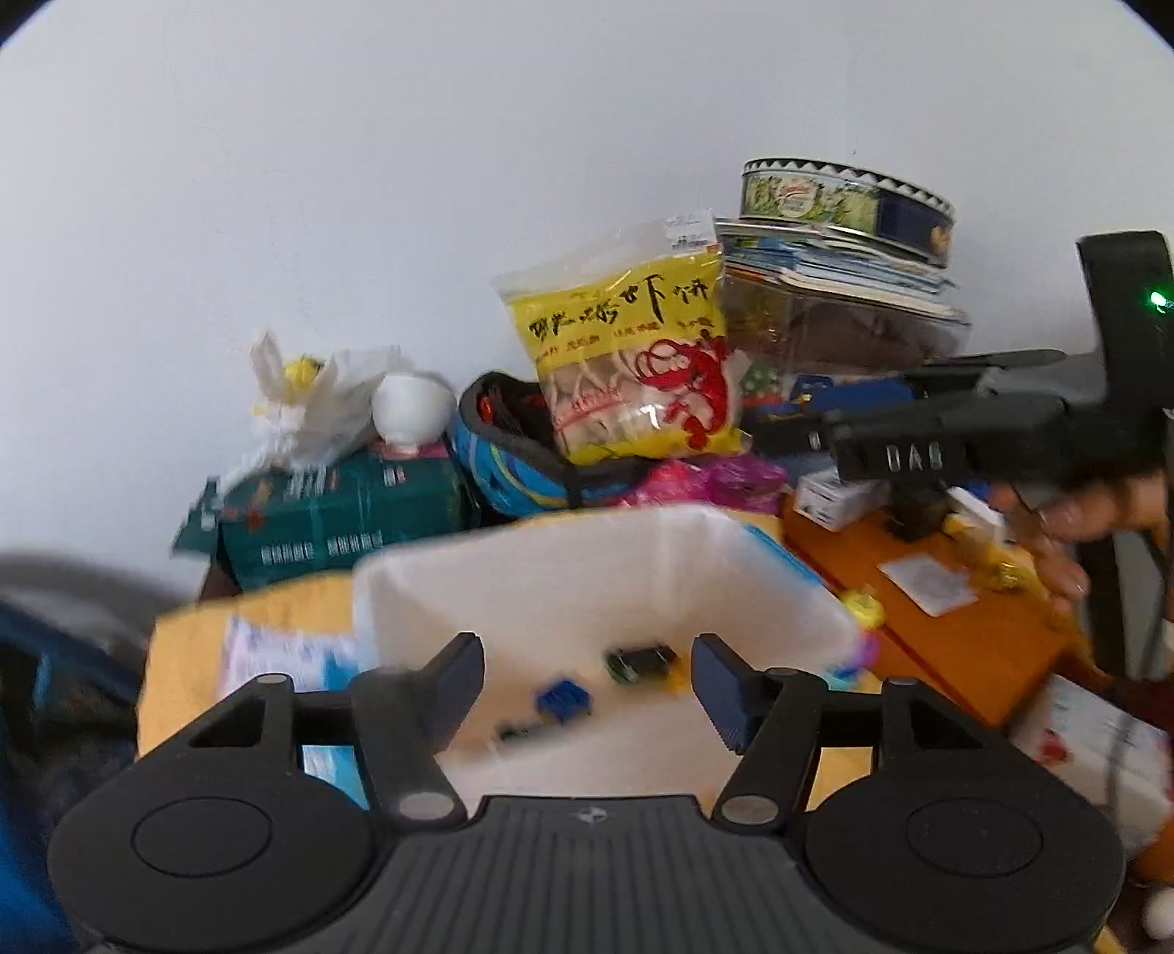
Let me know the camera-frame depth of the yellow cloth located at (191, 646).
13.5 inches

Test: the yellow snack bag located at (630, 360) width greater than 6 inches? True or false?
True

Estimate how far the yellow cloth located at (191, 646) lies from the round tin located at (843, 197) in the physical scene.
26.6 inches

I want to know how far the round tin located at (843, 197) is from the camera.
15.5 inches

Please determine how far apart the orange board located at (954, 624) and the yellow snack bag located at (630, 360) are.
15.6 inches

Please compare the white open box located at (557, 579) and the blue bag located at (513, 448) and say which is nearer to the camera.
The white open box

